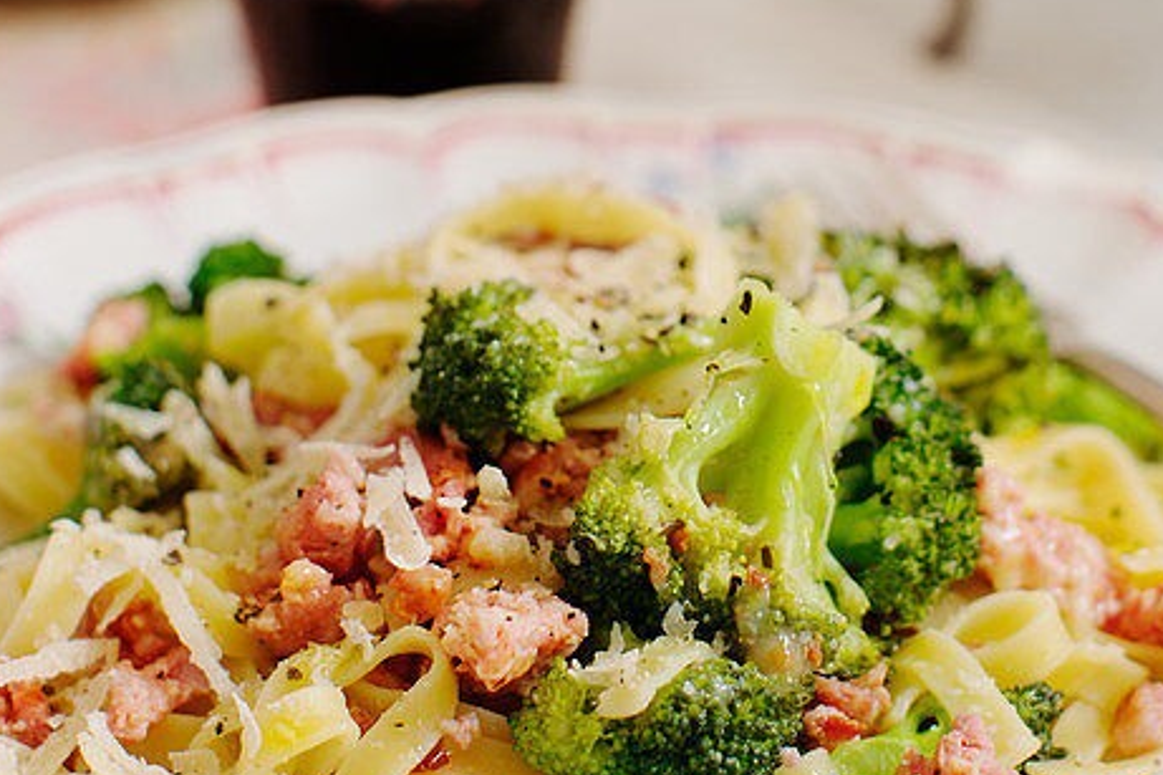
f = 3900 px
How wide does the hand have to open to take the broccoli floret at 737,498? Reply in plain English. Answer: Best guess: 47 mm.
Give me the range from the camera to the tagliatelle pasta. Reply in plain English. Answer: I'd say 543 mm.
Between the tagliatelle pasta at 495,614 and the broccoli floret at 737,498, how far is it? Reply in plain English. Answer: approx 42 mm
